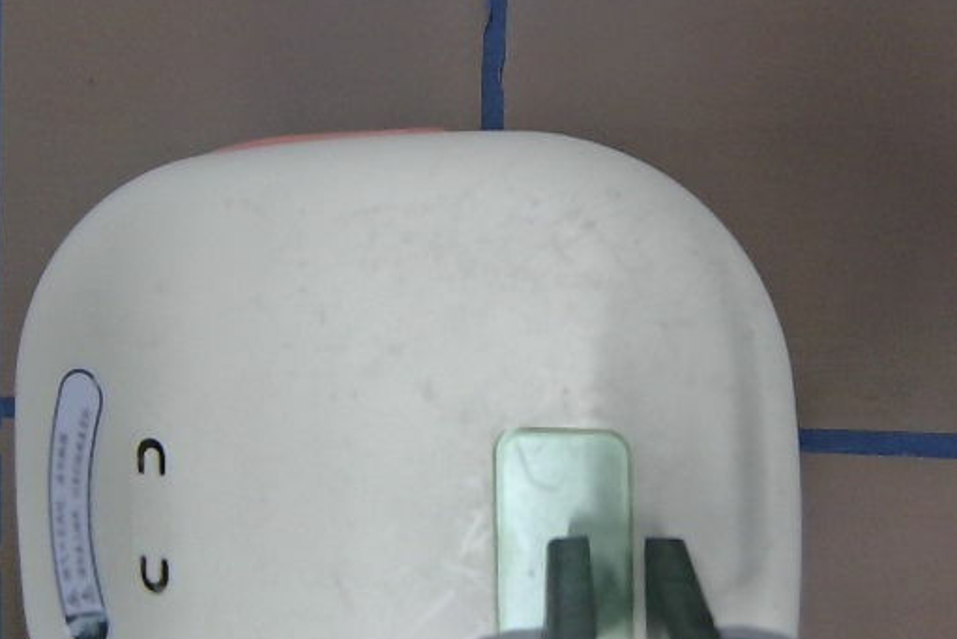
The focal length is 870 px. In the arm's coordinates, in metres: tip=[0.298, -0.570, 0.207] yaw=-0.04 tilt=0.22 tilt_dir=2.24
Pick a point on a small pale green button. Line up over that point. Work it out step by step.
Small pale green button: at (562, 482)
Going straight down, the gripper lands at: (616, 591)
Offset right in the image ≈ -0.012 m
Offset up in the image ≈ 0.017 m
Image right, in the arm's axes = (cos(yaw), sin(yaw)) = (cos(-0.04), sin(-0.04)) = (0.999, -0.040)
Image up, in the arm's axes = (-sin(yaw), cos(yaw)) = (0.040, 0.999)
Move = offset right · image right + offset up · image up = -0.012 · (0.999, -0.040) + 0.017 · (0.040, 0.999) = (-0.011, 0.017) m
Target = tip + move = (0.298, -0.570) + (-0.011, 0.017) = (0.287, -0.553) m
Distance to move = √((-0.011)² + 0.017²) = 0.02025 m
Already lined up (within 0.02 m)? 0.02025 ≥ 0.02, so no
